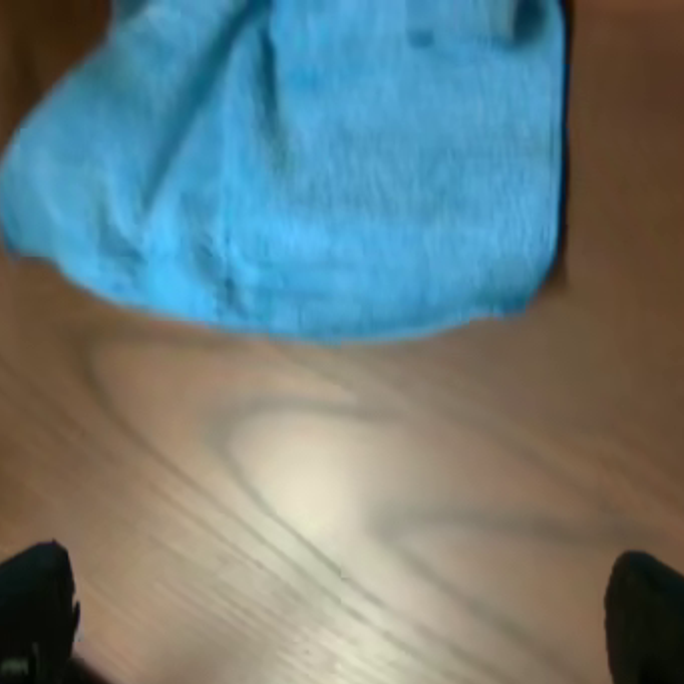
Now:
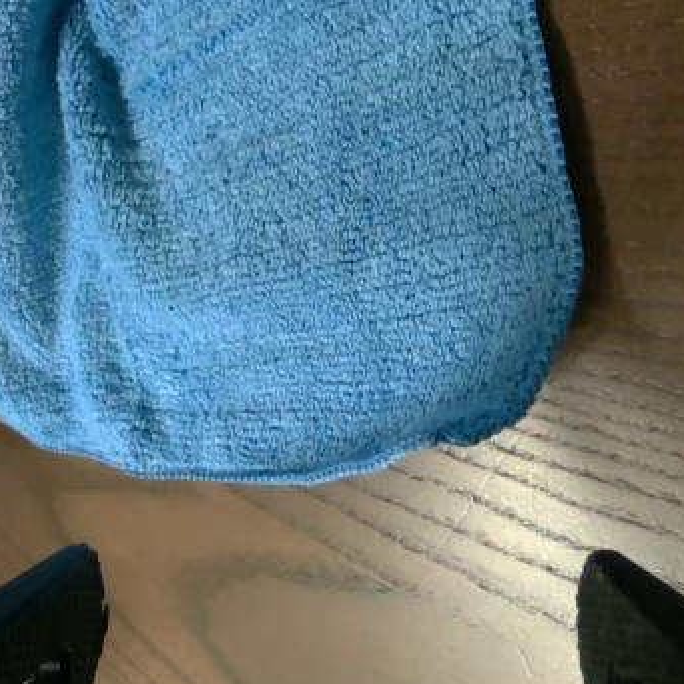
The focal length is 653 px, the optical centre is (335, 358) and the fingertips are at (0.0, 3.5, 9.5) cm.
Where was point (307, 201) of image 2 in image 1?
[403, 181]
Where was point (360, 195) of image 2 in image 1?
[439, 187]
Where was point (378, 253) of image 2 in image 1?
[442, 221]
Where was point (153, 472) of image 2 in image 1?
[228, 325]
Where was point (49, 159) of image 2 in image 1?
[201, 94]
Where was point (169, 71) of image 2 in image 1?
[321, 73]
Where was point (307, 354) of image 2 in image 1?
[374, 268]
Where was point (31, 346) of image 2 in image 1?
[126, 220]
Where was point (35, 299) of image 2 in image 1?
[146, 189]
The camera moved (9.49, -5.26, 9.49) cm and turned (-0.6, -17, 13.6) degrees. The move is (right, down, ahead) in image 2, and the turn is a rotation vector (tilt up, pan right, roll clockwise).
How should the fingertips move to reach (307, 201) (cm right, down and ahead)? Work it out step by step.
Match in image 1: (403, 181)
Lens distortion: small
Without the rotation = (403, 181) rotated by (0.6, 17, -13.6) degrees = (560, 125)
Parallax in x = 560 − 307 = 253 px
Pixels from centre = 560 − 335 = 225 px
Depth = (focal length × move right − pixels from centre × move ahead) / parallax = (653 × 9.49 − 225 × 9.49) / 253 = (6196.97 − 2135.25) / 253 = 4061.72 / 253 = 16.1 cm
Right of the camera = (x − centre x) × depth / focal length = (307 − 335) × 16.1 / 653 = -0.7 cm
Down from the camera = (y − centre y) × depth / focal length = (201 − 358) × 16.1 / 653 = -3.9 cm
From the fingertips = (right, down, depth) − fingertips = (-0.7, -3.9, 16.1) − (0.0, 3.5, 9.5) = (-0.7, -7.4, 6.6) cm
Would closing now pinch that exact spot? no
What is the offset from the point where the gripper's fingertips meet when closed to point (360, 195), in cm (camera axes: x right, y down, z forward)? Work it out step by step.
Match in image 1: (439, 187)
Lens distortion: small
Without the rotation = (439, 187) rotated by (0.6, 17, -13.6) degrees = (602, 118)
Parallax in x = 602 − 360 = 242 px
Pixels from centre = 602 − 335 = 267 px
Depth = (focal length × move right − pixels from centre × move ahead) / parallax = (653 × 9.49 − 267 × 9.49) / 242 = (6196.97 − 2533.83) / 242 = 3663.14 / 242 = 15.1 cm
Right of the camera = (x − centre x) × depth / focal length = (360 − 335) × 15.1 / 653 = 0.6 cm
Down from the camera = (y − centre y) × depth / focal length = (195 − 358) × 15.1 / 653 = -3.8 cm
From the fingertips = (right, down, depth) − fingertips = (0.6, -3.8, 15.1) − (0.0, 3.5, 9.5) = (0.6, -7.3, 5.6) cm
Would closing now pinch that exact spot? no
